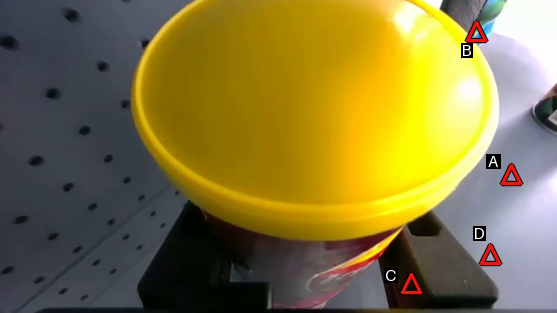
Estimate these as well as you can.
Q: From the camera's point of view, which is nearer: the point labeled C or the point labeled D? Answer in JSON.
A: {"value": "point labeled C"}
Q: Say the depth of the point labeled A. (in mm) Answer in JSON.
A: {"value_mm": 280}
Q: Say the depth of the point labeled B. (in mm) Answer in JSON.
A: {"value_mm": 320}
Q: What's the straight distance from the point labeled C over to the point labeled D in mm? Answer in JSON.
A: {"value_mm": 216}
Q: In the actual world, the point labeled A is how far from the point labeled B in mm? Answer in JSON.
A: {"value_mm": 166}
